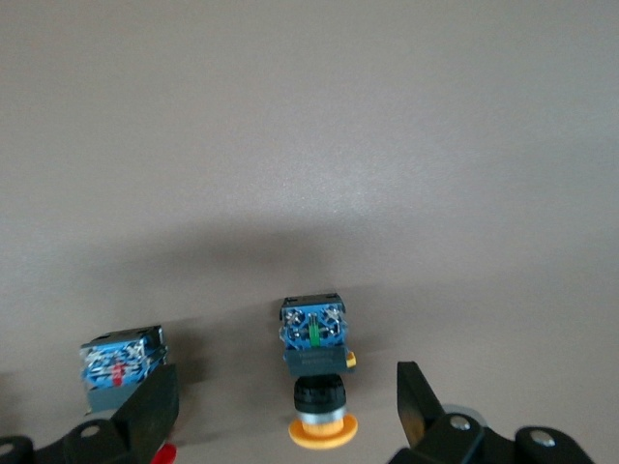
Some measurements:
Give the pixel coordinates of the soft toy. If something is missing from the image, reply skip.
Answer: skip
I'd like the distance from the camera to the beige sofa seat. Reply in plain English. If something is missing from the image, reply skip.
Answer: skip
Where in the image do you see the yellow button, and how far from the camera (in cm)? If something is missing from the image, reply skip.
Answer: (315, 371), 19.8 cm
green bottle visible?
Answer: no
